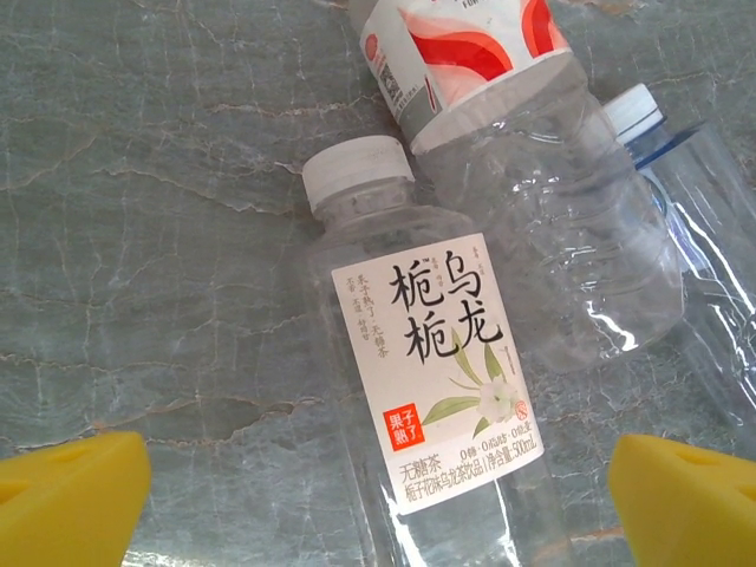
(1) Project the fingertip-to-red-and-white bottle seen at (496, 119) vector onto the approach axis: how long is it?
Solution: 0.105 m
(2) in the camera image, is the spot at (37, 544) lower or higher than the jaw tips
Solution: lower
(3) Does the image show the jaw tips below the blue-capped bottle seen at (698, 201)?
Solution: yes
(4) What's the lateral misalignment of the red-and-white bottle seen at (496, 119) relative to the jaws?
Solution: right 0.041 m
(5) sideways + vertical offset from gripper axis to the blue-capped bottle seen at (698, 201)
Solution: right 0.171 m, up 0.005 m
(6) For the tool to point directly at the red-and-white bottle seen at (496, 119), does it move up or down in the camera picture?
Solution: up
